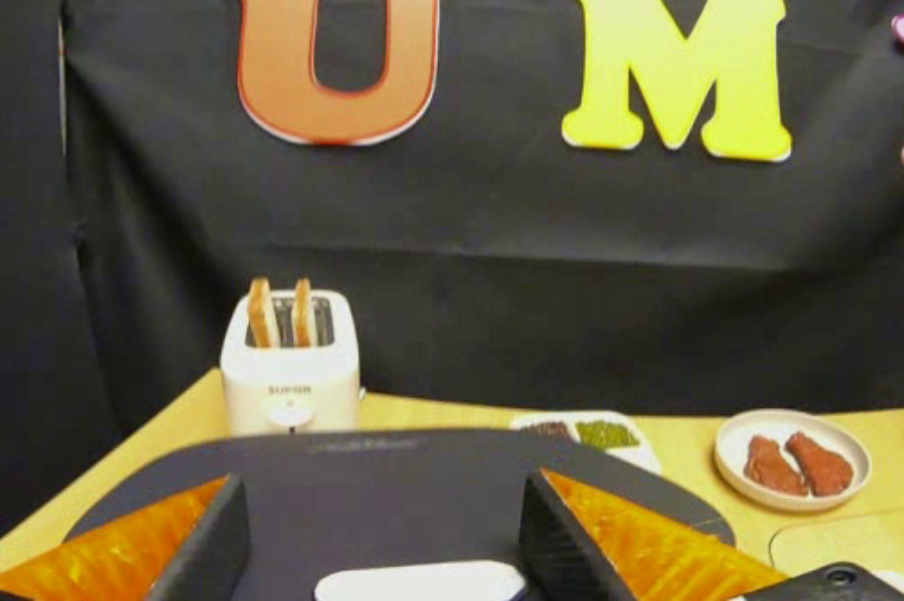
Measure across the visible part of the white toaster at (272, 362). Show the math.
True size ≈ 11.6 cm
Edge pixels: (220, 365), (357, 358)
Apparent size = √((357 - 220)² + (365 - 358)²) = 137 px
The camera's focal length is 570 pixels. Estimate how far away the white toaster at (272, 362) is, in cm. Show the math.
Depth = focal length × true size / apparent size = 570 × 11.6 / 137 = 48.3 cm
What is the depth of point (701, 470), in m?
0.494
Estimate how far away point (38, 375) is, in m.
0.722
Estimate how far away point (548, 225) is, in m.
0.702
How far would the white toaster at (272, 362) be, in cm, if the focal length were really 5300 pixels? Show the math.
Depth = focal length × true size / apparent size = 5300 × 11.6 / 137 = 448.8 cm
